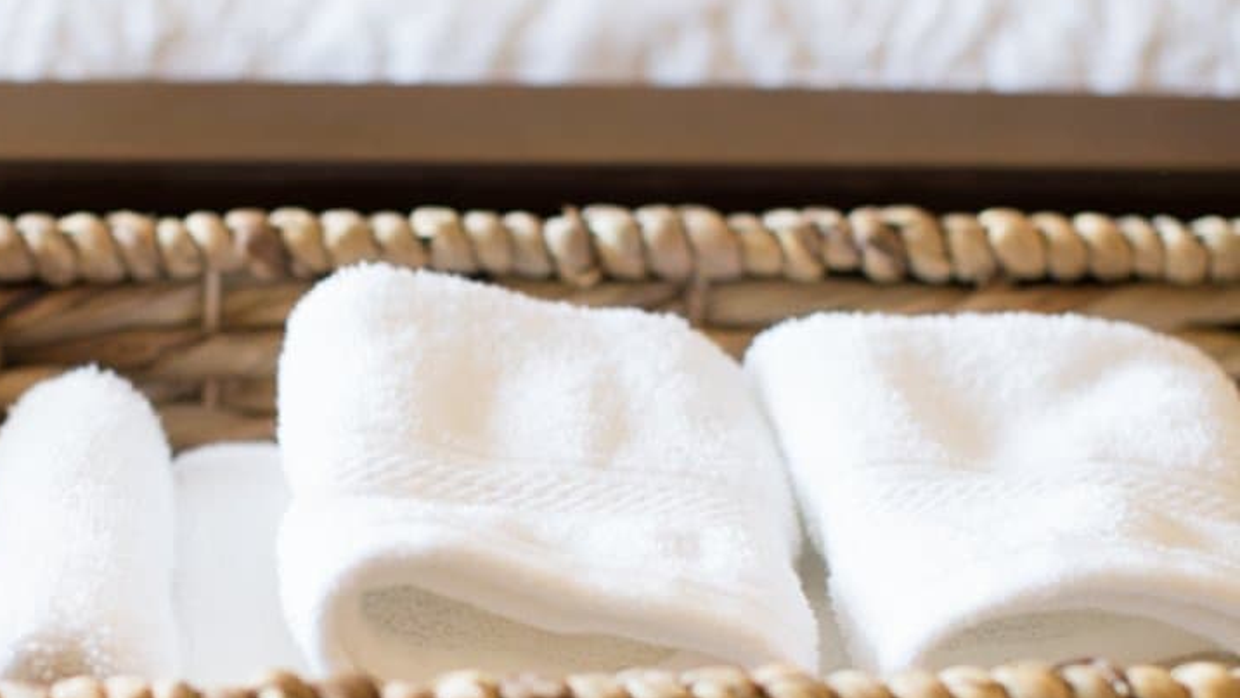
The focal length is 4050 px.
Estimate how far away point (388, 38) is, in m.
1.096
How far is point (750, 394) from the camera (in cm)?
93.0
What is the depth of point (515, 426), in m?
0.875
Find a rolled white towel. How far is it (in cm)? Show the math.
Location: (523, 489)
Opposite edges: (281, 421), (788, 556)
Apparent size = sqrt((788 - 281)^2 + (556 - 421)^2) = 525 px
Actual size: about 11.0 cm
Distance from the camera = focal length * actual size / apparent size = 4050 * 11.0 / 525 = 84.9 cm
